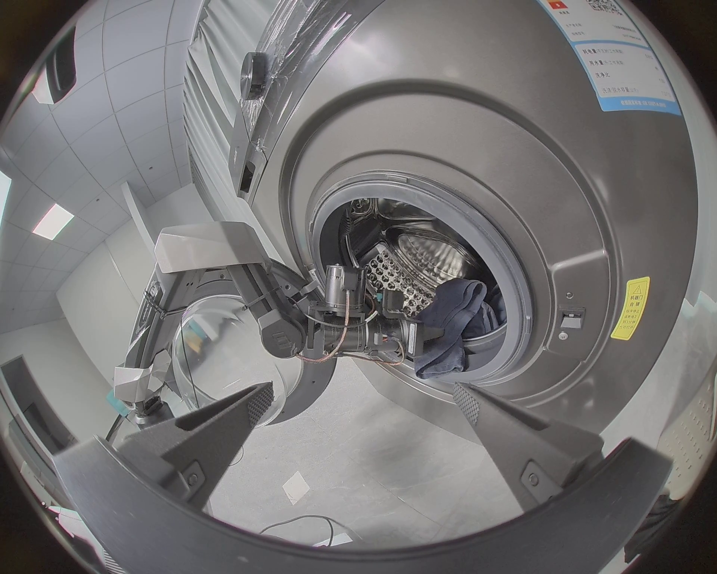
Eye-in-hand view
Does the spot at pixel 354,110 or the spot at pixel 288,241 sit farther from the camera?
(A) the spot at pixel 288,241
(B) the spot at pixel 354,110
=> (A)
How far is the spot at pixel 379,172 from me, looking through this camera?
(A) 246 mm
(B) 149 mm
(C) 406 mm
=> (B)
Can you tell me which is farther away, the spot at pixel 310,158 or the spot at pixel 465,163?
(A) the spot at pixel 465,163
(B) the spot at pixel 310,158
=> (B)
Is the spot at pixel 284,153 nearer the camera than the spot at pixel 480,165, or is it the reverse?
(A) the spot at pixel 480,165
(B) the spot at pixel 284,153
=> (A)
